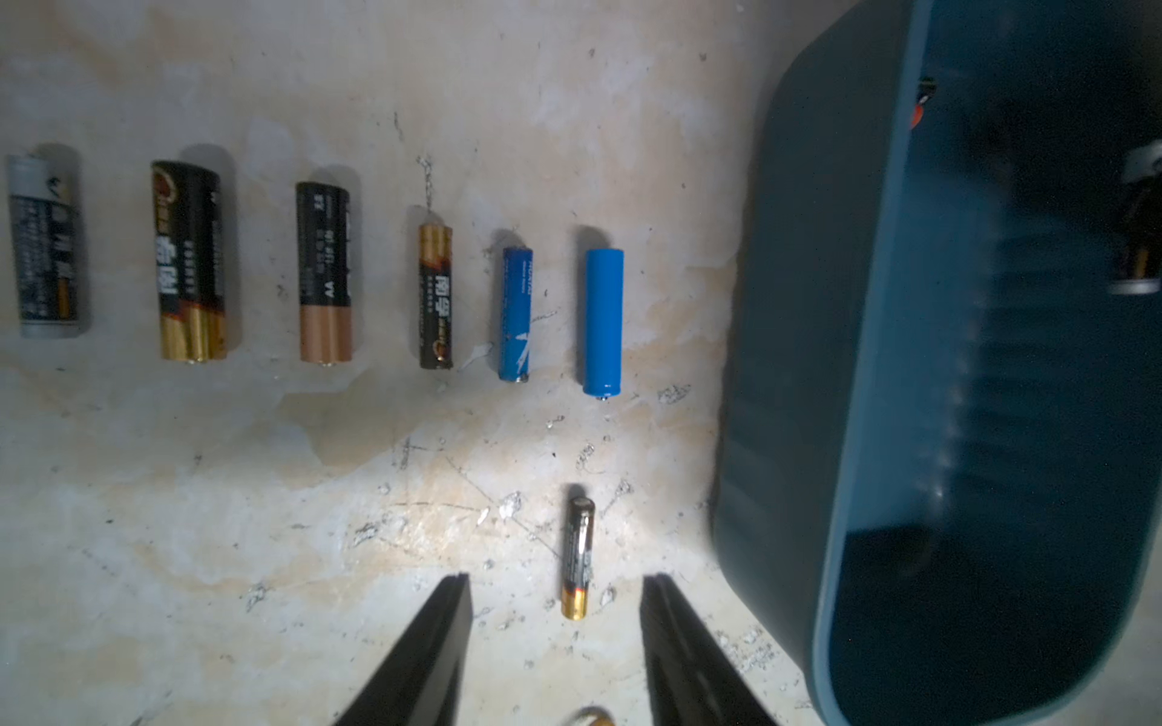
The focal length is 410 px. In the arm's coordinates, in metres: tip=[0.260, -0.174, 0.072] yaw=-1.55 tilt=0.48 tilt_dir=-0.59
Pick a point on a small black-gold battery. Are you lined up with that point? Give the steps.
Small black-gold battery: at (579, 552)
Where the gripper would land: (521, 493)
Gap right in the image ≈ 0.020 m
Gap up in the image ≈ -0.020 m
Image right, in the arm's axes = (cos(yaw), sin(yaw)) = (cos(-1.55), sin(-1.55)) = (0.021, -1.000)
Image up, in the arm's axes = (-sin(yaw), cos(yaw)) = (1.000, 0.021)
Move = gap right × image right + gap up × image up = 0.020 × (0.021, -1.000) + (-0.020) × (1.000, 0.021) = (-0.020, -0.020) m
Target = tip + move = (0.260, -0.174) + (-0.020, -0.020) = (0.240, -0.194) m
Length of the move = √((-0.020)² + (-0.020)²) = 0.028 m
Lined up (within 0.02 m)? 0.028 ≥ 0.02, so no
